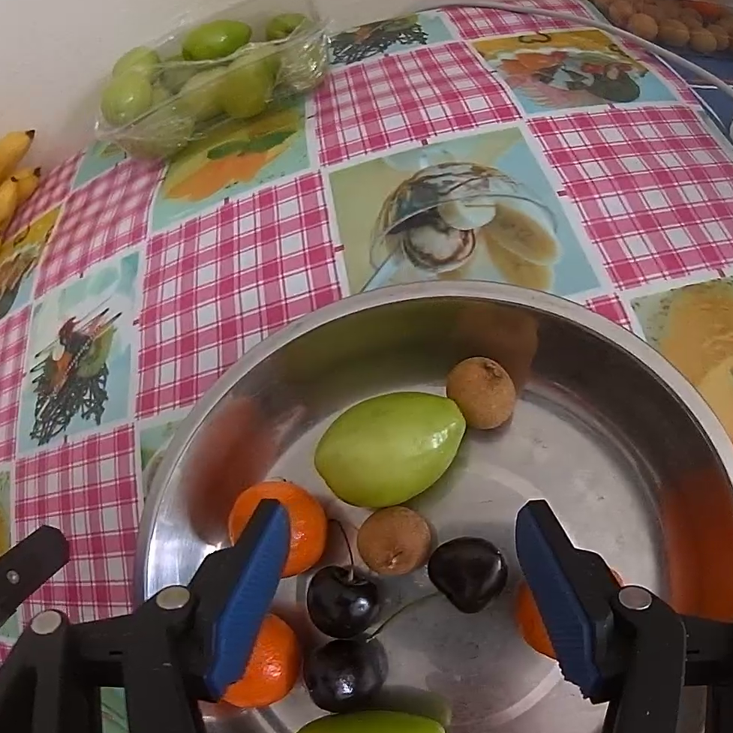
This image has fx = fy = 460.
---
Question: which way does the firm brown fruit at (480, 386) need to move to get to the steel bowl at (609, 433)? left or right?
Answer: right

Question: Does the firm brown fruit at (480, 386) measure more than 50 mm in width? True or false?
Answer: false

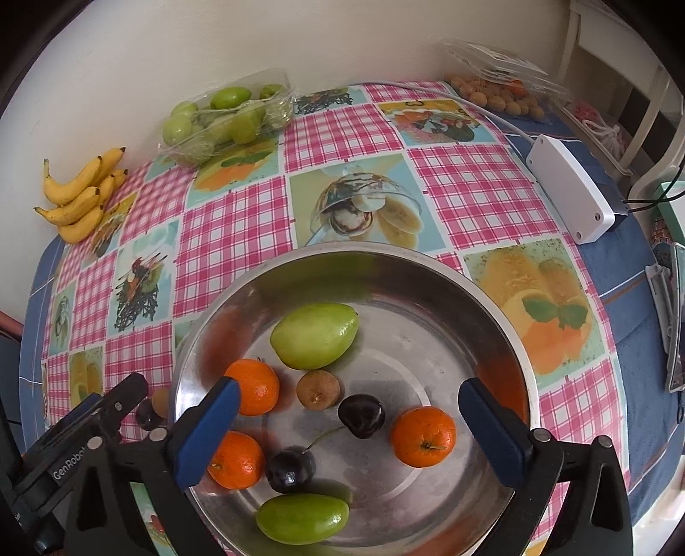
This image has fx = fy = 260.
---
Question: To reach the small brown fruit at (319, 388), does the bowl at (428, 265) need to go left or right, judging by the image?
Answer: left

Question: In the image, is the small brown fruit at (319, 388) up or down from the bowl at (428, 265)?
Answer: down

